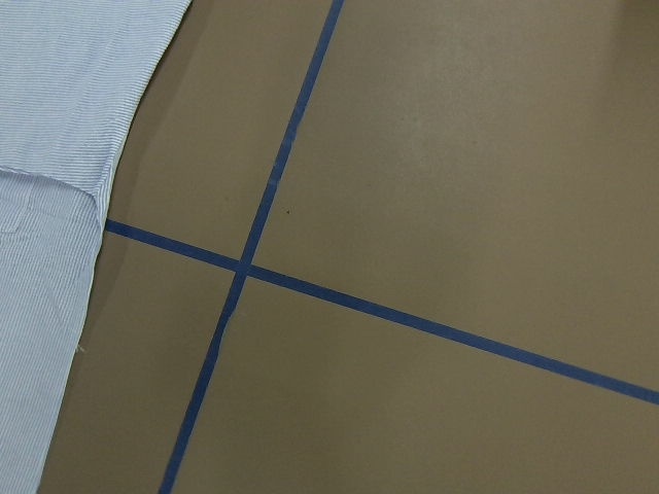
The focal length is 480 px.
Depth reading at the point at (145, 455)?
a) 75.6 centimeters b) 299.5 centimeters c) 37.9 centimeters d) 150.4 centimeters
c)

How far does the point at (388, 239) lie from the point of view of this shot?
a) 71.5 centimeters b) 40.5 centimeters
b)

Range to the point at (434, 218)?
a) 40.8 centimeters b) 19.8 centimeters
a)

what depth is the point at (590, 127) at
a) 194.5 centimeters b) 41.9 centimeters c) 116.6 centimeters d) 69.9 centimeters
b)

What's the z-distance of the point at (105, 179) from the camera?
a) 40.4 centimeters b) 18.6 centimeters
a)

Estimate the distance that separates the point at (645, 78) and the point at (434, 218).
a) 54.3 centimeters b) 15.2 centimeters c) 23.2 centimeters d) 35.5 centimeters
c)

